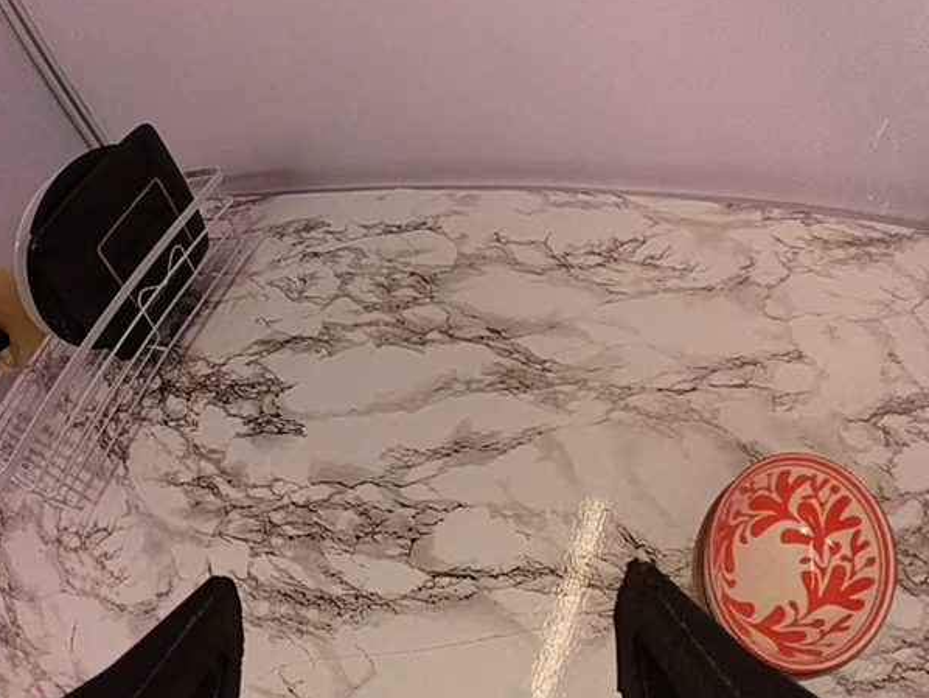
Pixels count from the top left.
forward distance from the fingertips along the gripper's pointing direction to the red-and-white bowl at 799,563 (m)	0.09
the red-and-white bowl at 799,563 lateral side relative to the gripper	right
